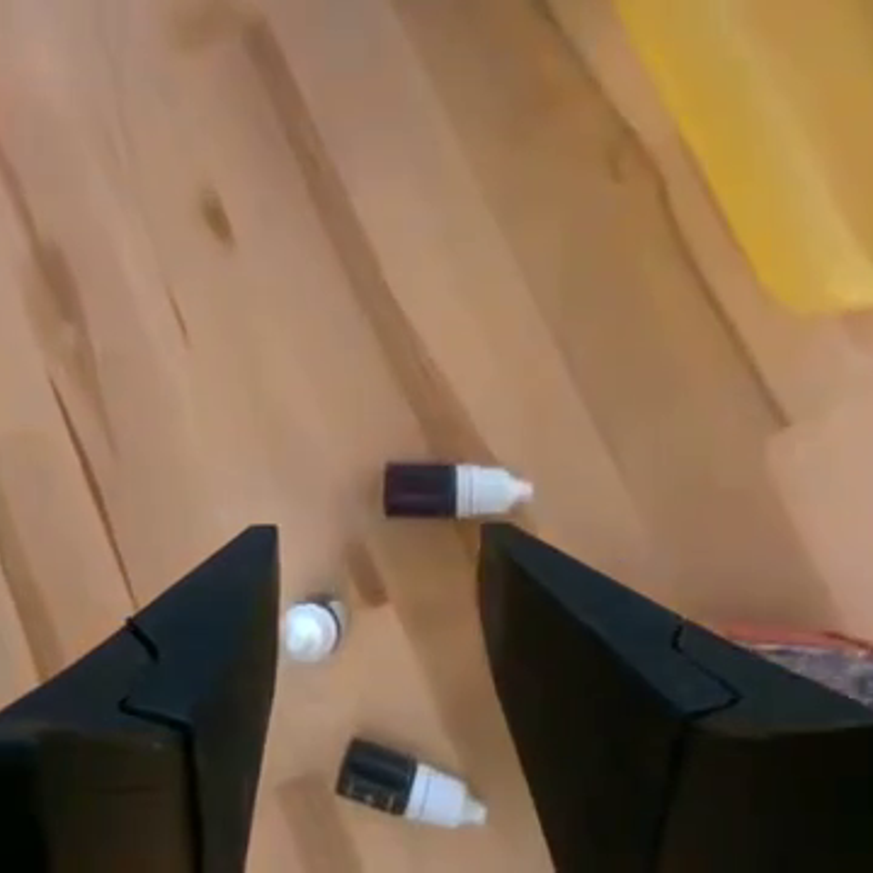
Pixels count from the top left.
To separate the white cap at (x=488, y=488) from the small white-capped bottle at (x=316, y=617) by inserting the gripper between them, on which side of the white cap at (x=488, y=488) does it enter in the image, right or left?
left
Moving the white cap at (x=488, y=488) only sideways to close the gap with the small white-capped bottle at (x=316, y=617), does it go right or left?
left
